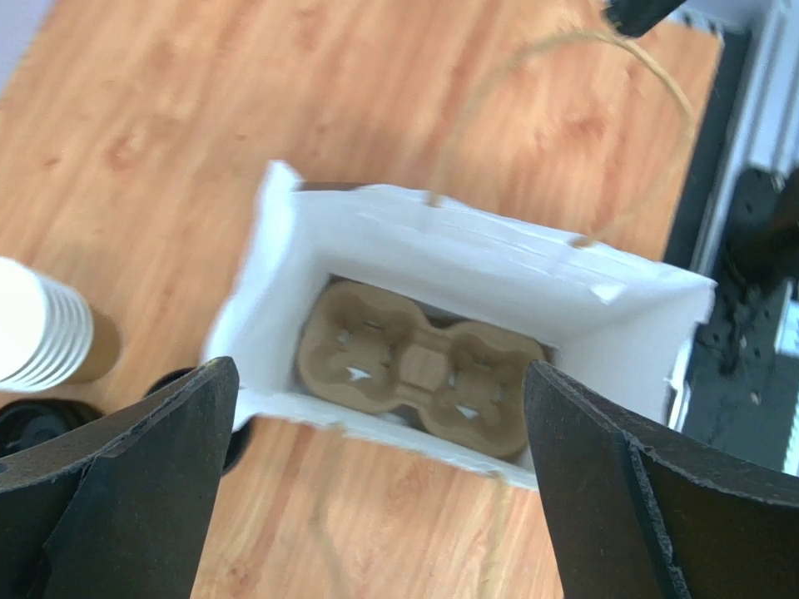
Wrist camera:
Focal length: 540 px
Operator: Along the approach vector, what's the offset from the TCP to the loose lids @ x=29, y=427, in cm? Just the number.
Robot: 12.5
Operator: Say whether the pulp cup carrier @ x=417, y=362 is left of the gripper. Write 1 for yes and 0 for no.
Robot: 0
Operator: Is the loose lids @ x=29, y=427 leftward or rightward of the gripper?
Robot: left
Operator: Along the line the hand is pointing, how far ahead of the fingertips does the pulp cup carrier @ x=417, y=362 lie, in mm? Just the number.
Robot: 180
